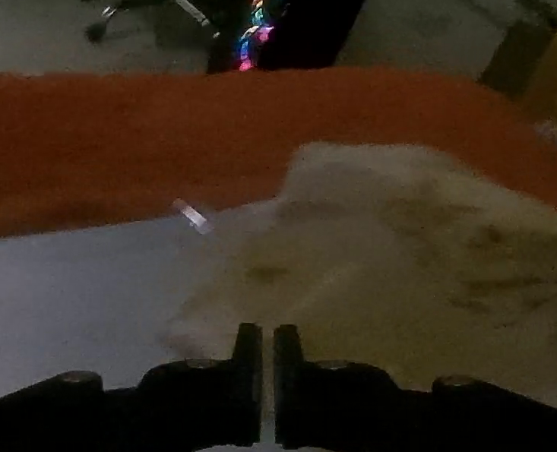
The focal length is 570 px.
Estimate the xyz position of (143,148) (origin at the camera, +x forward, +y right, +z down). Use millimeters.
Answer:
(485, -118, -67)

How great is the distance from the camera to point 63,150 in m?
0.444

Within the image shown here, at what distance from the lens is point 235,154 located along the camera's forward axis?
0.525 meters

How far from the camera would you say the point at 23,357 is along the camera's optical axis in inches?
11.63

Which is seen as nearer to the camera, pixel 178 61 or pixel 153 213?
pixel 153 213

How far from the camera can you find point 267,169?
523 millimetres

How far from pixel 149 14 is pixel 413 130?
143.5 cm

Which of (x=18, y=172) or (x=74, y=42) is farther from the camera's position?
(x=74, y=42)

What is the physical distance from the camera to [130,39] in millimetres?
1647

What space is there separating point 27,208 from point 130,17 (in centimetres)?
157.5

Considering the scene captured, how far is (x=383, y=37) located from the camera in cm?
118.9

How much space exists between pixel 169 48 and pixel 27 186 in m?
1.375

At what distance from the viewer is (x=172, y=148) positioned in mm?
498

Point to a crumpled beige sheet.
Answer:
[397,254]

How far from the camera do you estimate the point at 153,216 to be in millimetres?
426

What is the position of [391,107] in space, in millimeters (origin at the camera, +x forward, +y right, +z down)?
(706, 145, -150)

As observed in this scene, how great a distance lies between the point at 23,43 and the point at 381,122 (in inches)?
48.33
